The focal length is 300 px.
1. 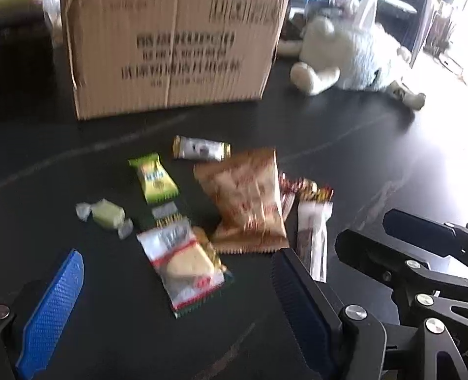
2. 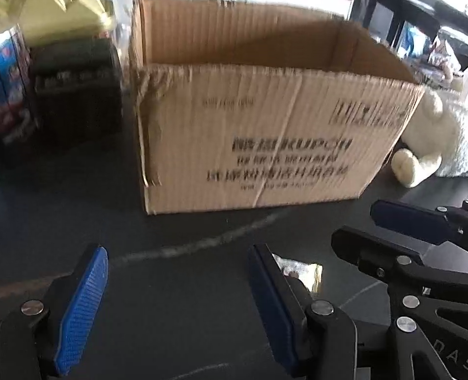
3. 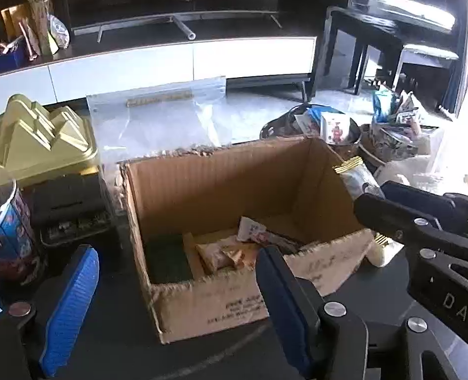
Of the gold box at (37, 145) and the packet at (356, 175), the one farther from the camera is the gold box.
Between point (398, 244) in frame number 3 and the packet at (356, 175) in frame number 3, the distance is 304 millimetres.
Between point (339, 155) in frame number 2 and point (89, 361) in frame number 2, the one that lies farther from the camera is point (339, 155) in frame number 2.
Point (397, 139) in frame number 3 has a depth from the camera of 529 millimetres.
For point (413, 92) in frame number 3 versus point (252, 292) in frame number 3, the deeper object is point (413, 92) in frame number 3.
